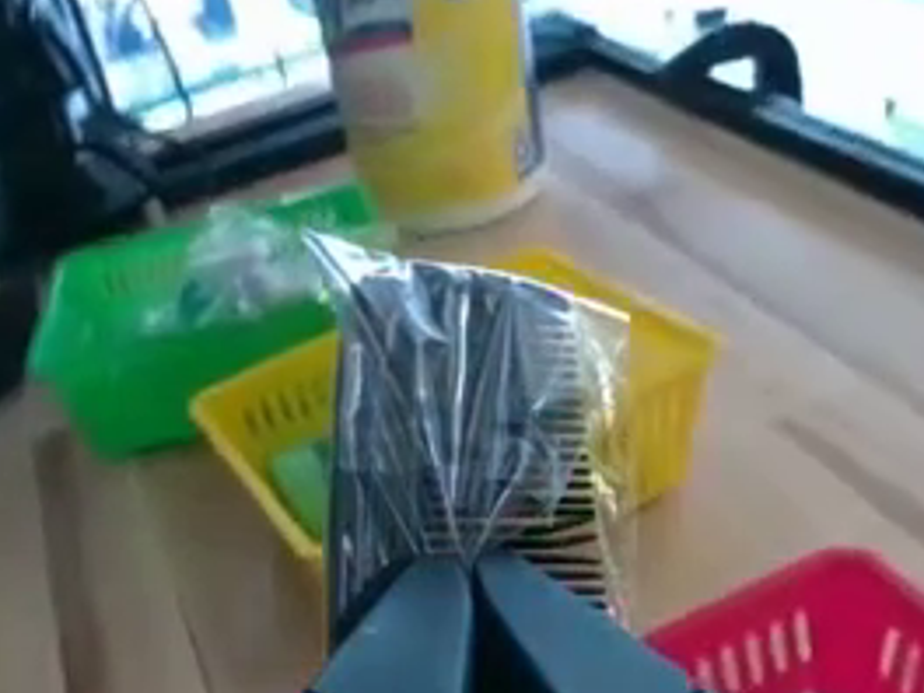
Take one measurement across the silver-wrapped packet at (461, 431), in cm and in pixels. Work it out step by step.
Physical size ≈ 2.8 cm
Edge pixels: (335, 437), (622, 424)
Apparent size = √((622 − 335)² + (437 − 424)²) = 287 px
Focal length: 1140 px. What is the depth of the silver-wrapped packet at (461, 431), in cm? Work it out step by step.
Depth = focal length × physical size ÷ apparent size = 1140 × 2.8 ÷ 287 = 11.1 cm
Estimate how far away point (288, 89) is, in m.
0.844
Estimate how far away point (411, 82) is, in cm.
57.0
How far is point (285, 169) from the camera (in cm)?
75.8
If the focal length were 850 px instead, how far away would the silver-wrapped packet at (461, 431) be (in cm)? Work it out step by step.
Depth = focal length × physical size ÷ apparent size = 850 × 2.8 ÷ 287 = 8.3 cm
